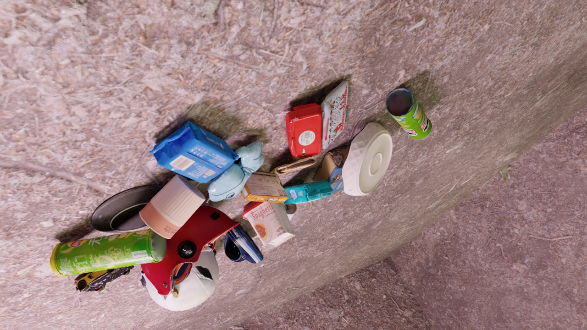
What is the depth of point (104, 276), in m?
1.04
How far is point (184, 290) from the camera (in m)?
1.17
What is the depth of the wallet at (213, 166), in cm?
89.4
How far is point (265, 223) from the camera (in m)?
1.12
